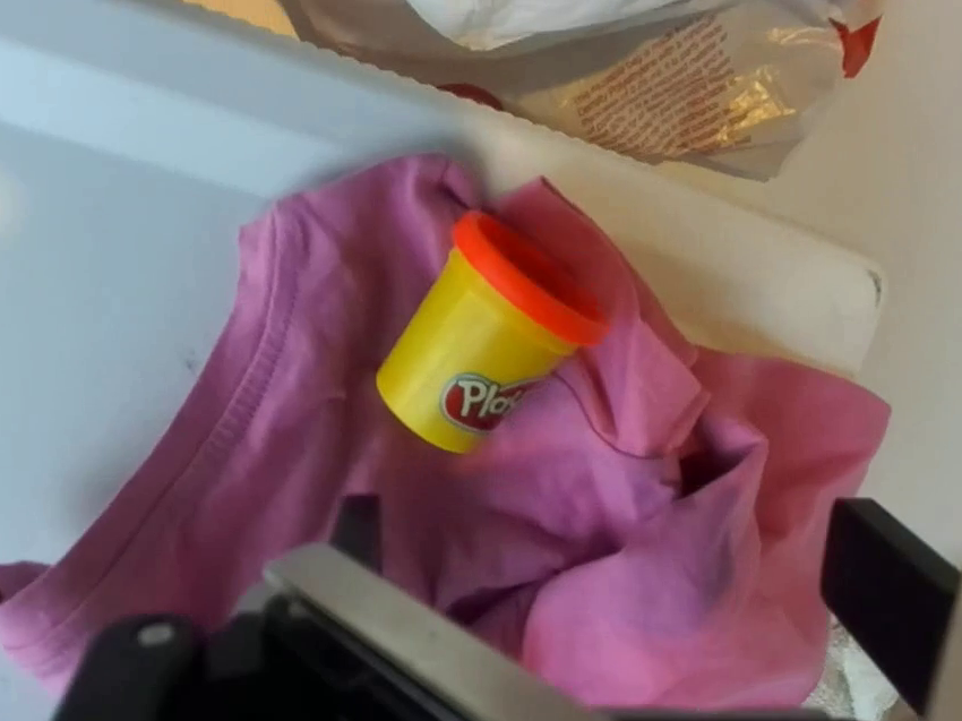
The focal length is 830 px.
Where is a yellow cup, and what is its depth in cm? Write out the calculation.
Position in the image: (504, 318)
Opposite edges: (395, 414), (550, 259)
Apparent size = √((550 − 395)² + (414 − 259)²) = 219 px
Actual size ≈ 6.4 cm
Distance = focal length × actual size ÷ apparent size = 830 × 6.4 ÷ 219 = 24.3 cm
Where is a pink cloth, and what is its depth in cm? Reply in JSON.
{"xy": [609, 542], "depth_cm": 26.3}
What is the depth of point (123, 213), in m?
0.239
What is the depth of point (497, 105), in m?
0.366
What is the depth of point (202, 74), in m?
0.229
